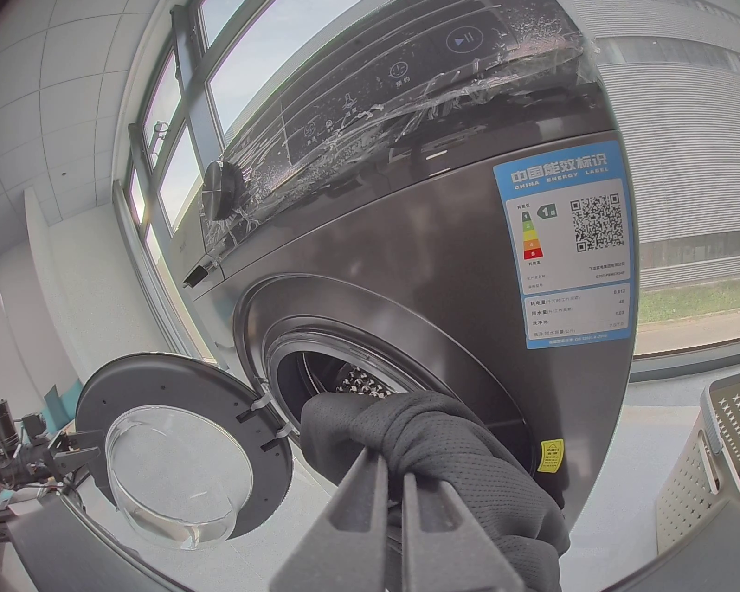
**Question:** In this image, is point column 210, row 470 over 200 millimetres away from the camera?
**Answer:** yes

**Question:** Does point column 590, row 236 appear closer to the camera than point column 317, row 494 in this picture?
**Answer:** yes

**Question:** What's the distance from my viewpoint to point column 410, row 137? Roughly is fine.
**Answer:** 115 millimetres

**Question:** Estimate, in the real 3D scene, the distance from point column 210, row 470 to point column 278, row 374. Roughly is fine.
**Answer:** 241 millimetres

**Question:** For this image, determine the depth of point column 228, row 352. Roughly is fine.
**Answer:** 409 millimetres

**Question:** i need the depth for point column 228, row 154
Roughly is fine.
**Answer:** 205 millimetres

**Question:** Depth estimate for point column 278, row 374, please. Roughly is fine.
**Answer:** 347 millimetres

